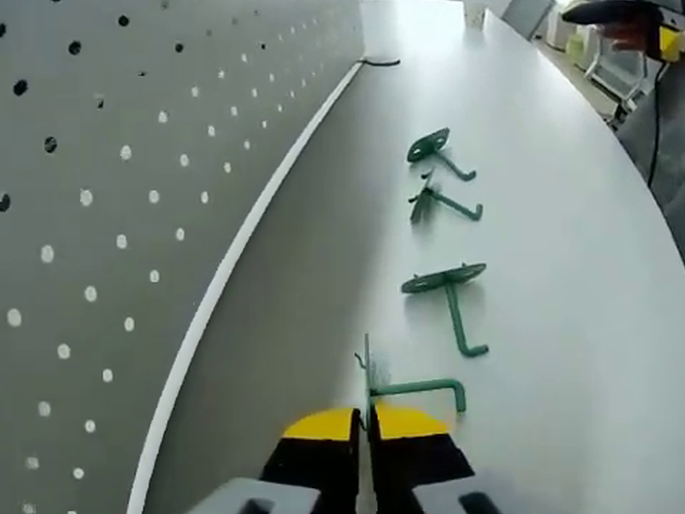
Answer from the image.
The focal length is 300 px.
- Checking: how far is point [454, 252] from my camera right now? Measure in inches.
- 6.6 inches from the camera.
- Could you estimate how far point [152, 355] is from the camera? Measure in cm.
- About 12.1 centimetres.
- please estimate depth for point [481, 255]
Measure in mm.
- I'd say 164 millimetres.
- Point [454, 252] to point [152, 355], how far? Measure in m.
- My estimate is 0.173 metres.
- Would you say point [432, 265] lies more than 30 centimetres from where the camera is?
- no
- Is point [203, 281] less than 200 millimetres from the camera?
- yes
